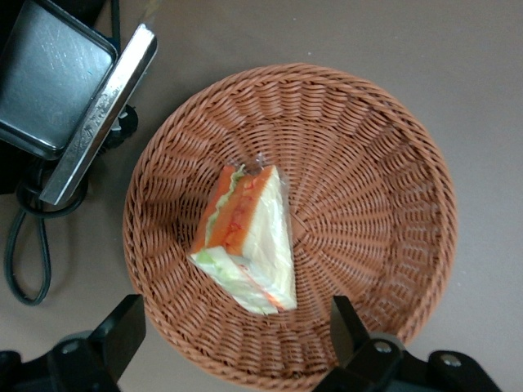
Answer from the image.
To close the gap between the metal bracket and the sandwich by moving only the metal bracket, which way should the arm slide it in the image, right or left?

right

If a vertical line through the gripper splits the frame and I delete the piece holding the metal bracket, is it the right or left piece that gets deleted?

left

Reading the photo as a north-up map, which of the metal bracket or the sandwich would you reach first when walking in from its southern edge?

the sandwich

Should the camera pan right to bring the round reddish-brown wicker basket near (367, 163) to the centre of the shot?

yes

